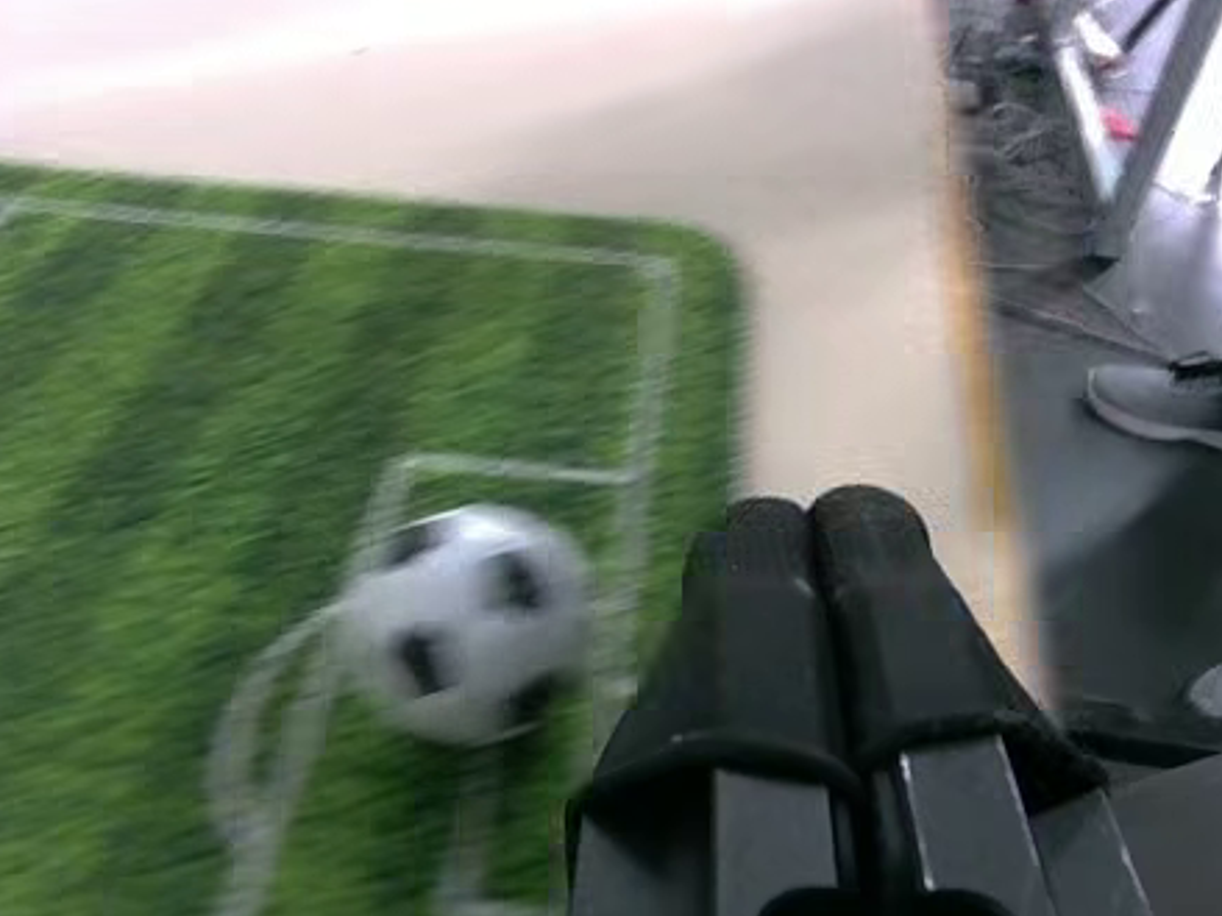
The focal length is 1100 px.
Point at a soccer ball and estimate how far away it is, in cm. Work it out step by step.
Position in the image: (463, 619)
Endpoints: (338, 625), (585, 625)
Size in pixels = 585 − 338 = 247 px
Actual size ≈ 2.5 cm
Distance from the camera = focal length × actual size / size in pixels = 1100 × 2.5 / 247 = 11.1 cm
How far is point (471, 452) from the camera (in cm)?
15.1
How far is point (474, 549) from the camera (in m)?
0.111
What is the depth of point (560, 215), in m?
0.193
